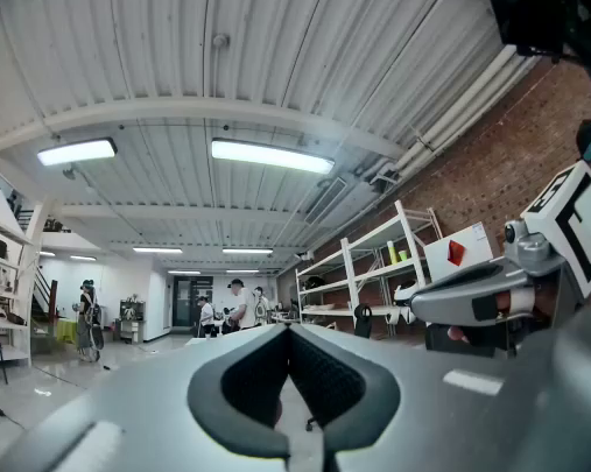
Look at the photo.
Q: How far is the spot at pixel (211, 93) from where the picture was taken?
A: Around 1.21 meters
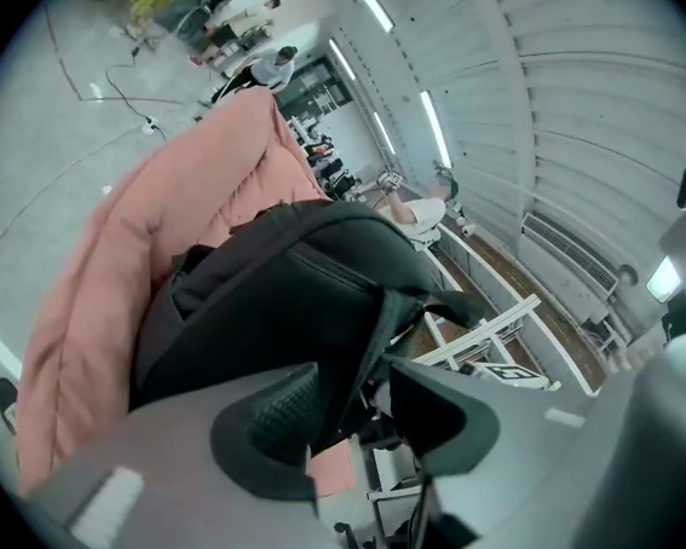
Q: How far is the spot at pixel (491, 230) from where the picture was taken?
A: Around 2.56 meters
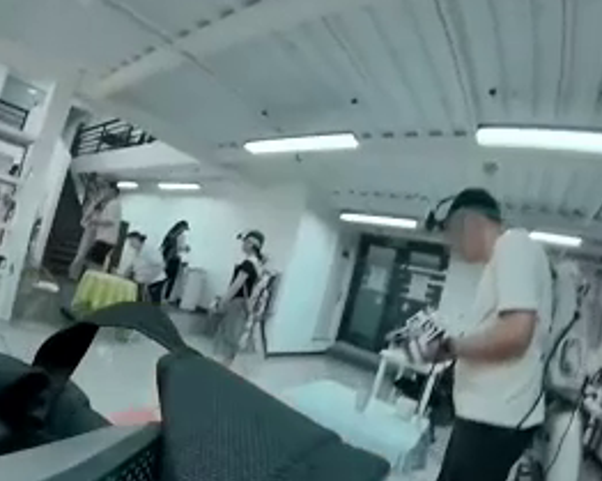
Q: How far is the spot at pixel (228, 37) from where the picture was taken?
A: Around 2.28 meters
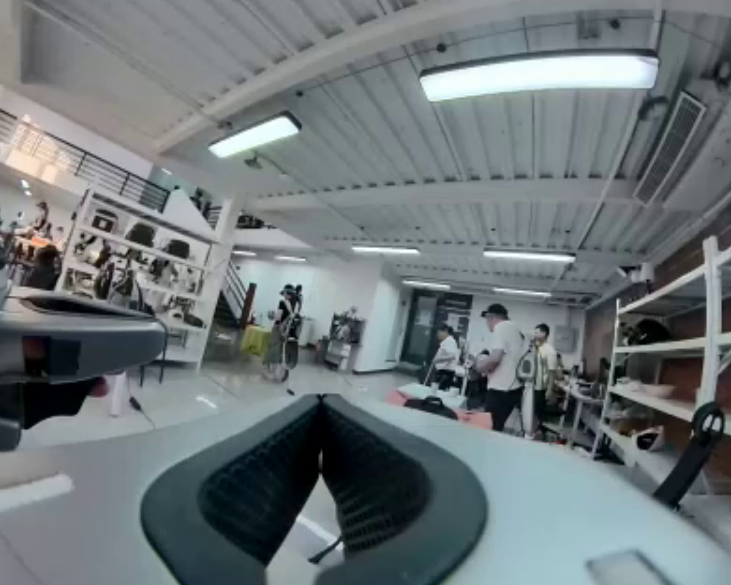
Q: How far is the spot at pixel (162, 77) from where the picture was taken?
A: Around 1.70 meters
